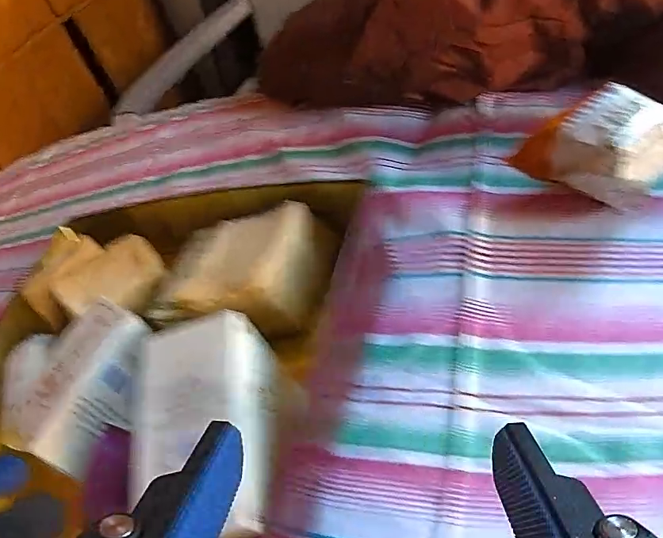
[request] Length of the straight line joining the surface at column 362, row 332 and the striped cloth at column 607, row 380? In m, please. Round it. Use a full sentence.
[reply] Going straight from the surface at column 362, row 332 to the striped cloth at column 607, row 380 covers 0.13 m.
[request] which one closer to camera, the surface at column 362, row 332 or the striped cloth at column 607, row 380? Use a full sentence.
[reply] For the surface at column 362, row 332 versus the striped cloth at column 607, row 380, closer to the camera is the striped cloth at column 607, row 380.
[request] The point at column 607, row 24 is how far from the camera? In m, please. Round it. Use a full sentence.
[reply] The point at column 607, row 24 has a depth from the camera of 0.31 m.
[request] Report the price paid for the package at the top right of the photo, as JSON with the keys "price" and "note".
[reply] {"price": null, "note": "The photo can't show what was paid for it."}
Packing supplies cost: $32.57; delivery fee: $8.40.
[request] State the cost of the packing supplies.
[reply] The packing supplies cost $32.57.
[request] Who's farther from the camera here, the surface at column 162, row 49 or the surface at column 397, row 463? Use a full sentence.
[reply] Of the surface at column 162, row 49 and the surface at column 397, row 463, the more remote from the camera is the surface at column 162, row 49.
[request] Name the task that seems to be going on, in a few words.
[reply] Possibly picking or packing packaged goods
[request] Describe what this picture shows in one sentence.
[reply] A two-fingered gripper is held over a striped cloth, with an open container of boxes and packages on the left and another package lying at the top right.
